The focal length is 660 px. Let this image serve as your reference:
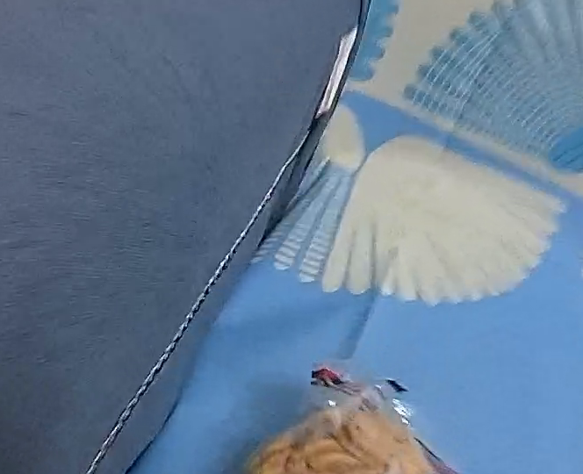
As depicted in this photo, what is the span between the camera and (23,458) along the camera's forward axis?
0.137 m

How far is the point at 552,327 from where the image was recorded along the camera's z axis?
350mm

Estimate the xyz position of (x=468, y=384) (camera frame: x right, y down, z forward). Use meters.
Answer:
(0.085, 0.070, 0.301)

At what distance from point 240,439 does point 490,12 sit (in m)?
0.286

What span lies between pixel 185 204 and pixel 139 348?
0.159 feet

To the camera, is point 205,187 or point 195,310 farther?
point 195,310

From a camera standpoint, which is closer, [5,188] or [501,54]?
[5,188]

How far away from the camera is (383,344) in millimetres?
309

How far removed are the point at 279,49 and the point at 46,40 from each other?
0.427 ft

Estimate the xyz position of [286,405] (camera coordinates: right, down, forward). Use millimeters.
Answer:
(-3, 71, 270)

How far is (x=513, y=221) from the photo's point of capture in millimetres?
402

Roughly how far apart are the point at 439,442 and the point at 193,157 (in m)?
0.163

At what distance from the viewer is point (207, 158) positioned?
0.218 meters

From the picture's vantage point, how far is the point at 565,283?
0.382 m

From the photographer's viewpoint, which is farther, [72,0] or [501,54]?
[501,54]

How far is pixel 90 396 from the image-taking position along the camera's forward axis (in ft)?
0.573

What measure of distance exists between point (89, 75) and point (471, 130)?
29.7 cm

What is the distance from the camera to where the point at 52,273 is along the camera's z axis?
13.9cm

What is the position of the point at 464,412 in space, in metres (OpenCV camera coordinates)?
(0.080, 0.080, 0.287)

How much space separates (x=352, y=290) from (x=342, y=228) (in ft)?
0.160

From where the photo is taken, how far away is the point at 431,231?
1.264ft

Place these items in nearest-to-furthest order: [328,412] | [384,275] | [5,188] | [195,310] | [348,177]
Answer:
[5,188] → [328,412] → [195,310] → [384,275] → [348,177]

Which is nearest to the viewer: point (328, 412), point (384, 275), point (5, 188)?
point (5, 188)
